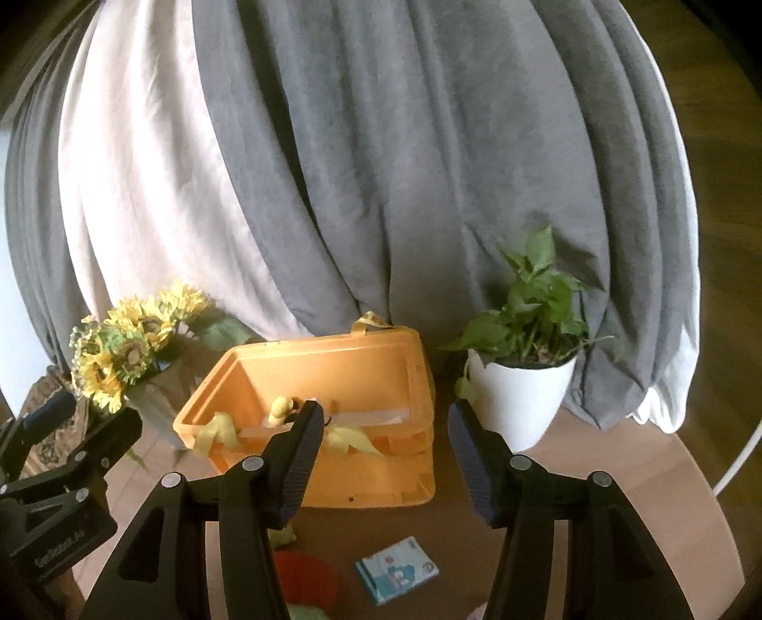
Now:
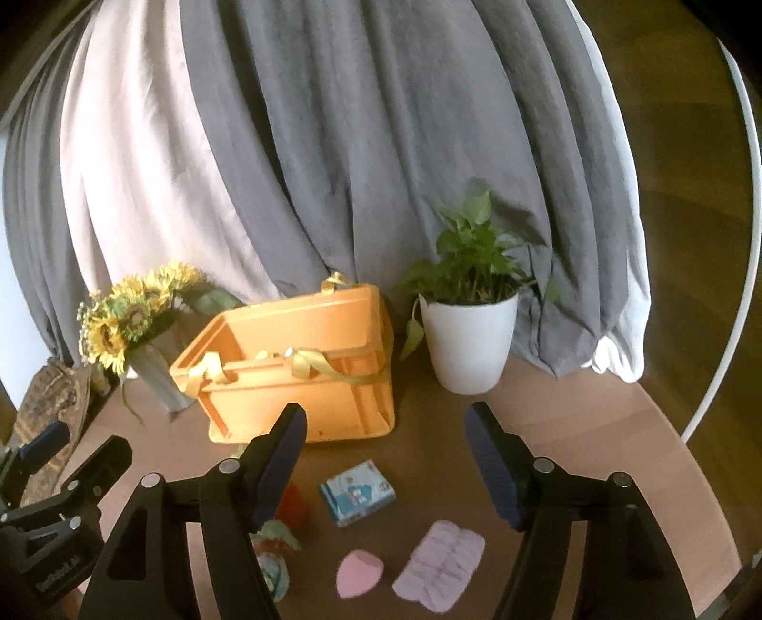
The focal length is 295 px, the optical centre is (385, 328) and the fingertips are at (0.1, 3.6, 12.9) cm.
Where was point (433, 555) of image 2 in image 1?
out of view
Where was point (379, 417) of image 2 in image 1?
[419, 484]
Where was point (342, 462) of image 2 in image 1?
[379, 538]
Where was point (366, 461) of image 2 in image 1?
[408, 538]
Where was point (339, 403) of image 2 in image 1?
[374, 468]
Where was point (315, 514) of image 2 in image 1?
[352, 597]
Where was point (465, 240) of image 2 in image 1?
[532, 292]
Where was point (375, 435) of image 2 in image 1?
[414, 504]
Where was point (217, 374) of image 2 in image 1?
[231, 439]
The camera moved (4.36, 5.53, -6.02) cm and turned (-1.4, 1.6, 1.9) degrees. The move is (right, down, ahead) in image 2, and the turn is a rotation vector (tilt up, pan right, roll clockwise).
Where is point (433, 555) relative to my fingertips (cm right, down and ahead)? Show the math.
In image 1: out of view, so can't triangulate
Depth ≈ 19.5 cm
Right of the camera ≈ 4.1 cm
Down from the camera ≈ 19.5 cm
From the fingertips = (right, down, depth) - fingertips = (4.1, 19.5, 19.5) - (0.1, 3.6, 12.9) = (4.0, 15.9, 6.6) cm
Between the fingers? no
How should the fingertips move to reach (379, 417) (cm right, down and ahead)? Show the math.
In image 1: (419, 484)
Lens distortion: too large to triangulate
Depth ≈ 36.4 cm
Right of the camera ≈ -0.7 cm
Down from the camera ≈ 11.3 cm
From the fingertips = (right, down, depth) - fingertips = (-0.7, 11.3, 36.4) - (0.1, 3.6, 12.9) = (-0.8, 7.7, 23.5) cm
Between the fingers? no
